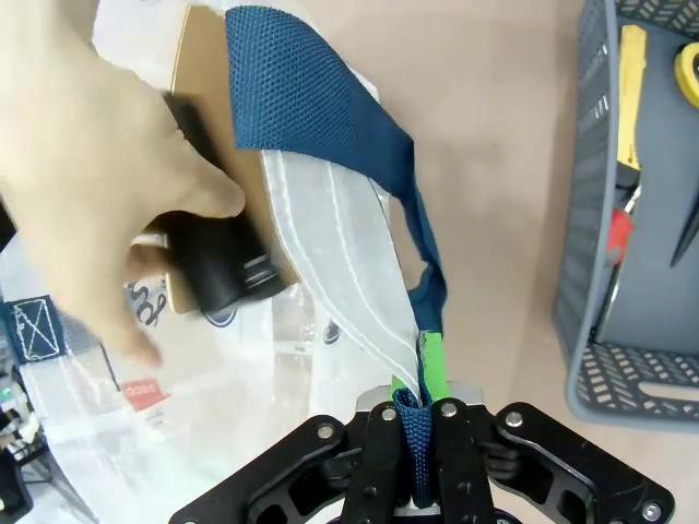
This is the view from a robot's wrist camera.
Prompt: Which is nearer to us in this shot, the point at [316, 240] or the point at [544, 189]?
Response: The point at [316, 240]

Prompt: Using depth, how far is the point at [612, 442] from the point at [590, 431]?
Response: 27 mm

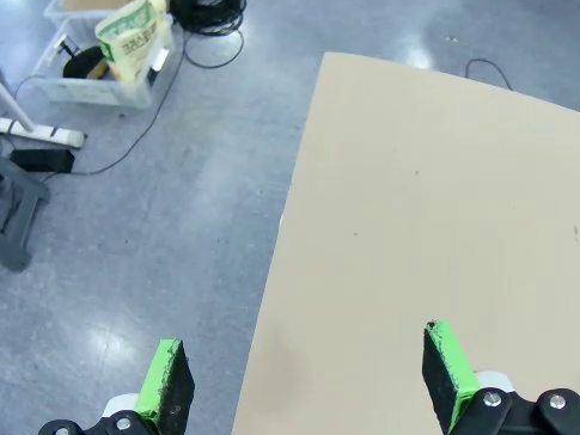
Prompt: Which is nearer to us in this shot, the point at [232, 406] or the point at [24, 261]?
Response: The point at [232, 406]

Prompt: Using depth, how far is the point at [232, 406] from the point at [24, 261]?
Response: 956 mm

